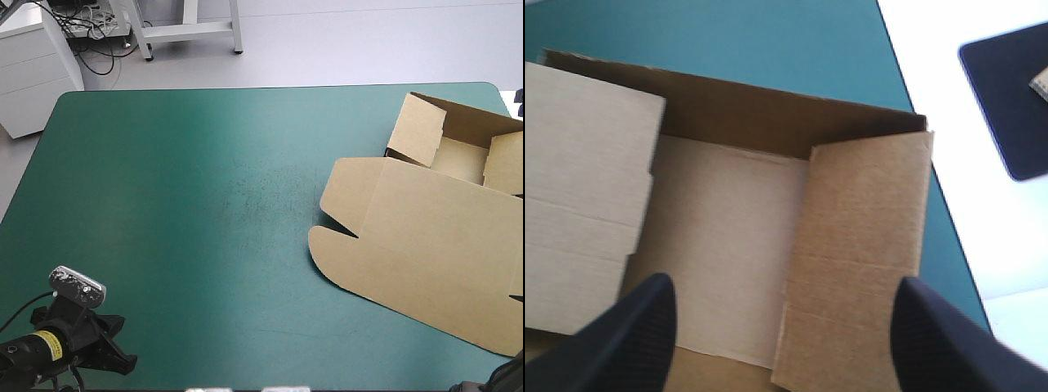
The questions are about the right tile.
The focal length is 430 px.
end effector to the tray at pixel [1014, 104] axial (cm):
34
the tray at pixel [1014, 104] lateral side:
right
